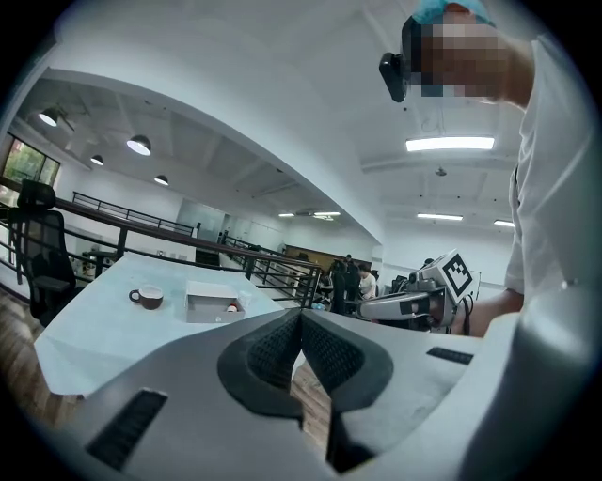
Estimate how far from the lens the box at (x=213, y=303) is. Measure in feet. About 2.0 ft
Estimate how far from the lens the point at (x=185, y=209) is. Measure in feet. About 17.1 ft
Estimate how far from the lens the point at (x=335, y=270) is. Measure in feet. About 5.2 ft
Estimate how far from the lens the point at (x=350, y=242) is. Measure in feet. About 18.4 ft
